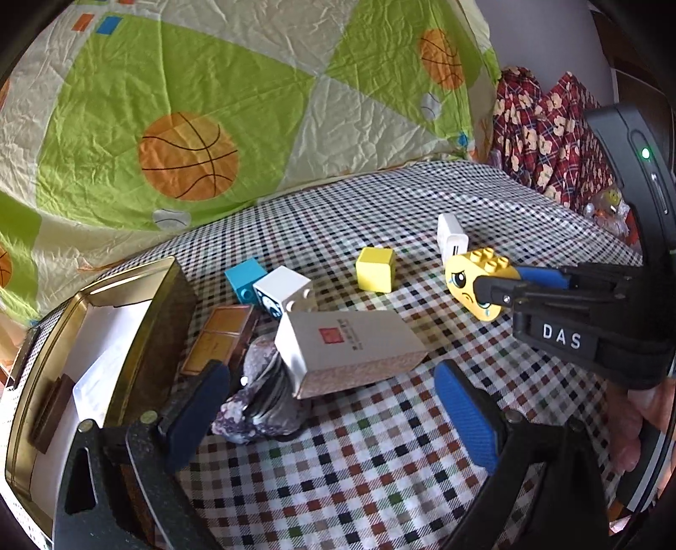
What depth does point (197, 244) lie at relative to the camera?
35.7 cm

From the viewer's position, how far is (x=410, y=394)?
0.145 metres

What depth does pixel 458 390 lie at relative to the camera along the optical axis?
0.084 meters

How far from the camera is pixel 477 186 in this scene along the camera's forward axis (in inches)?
15.52

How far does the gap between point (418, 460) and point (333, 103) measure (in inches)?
19.04

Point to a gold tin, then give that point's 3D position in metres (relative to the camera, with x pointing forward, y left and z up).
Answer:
(140,334), at (0.147, 0.137, -0.033)

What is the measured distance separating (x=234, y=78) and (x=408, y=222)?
0.339 metres

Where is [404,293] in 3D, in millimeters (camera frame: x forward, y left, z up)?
(215, -63, -3)

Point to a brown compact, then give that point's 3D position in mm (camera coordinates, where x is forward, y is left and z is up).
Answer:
(218,339), at (181, 85, -38)

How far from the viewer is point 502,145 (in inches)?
20.86

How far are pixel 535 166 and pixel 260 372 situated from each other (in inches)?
33.19

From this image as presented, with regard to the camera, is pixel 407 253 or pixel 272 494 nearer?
pixel 272 494

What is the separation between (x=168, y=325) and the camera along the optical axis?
0.187 metres

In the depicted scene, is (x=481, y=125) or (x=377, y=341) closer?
(x=377, y=341)

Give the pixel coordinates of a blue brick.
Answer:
(243, 281)

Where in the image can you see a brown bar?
(49, 417)

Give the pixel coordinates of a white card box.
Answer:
(351, 347)

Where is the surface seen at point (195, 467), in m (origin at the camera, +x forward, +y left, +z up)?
(0.117, 0.084, -0.111)

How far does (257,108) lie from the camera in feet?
1.045

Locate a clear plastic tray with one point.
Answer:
(97, 381)

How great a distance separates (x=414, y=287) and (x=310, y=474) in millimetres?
170

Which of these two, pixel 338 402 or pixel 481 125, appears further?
pixel 481 125

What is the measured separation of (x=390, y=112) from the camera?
0.407 m
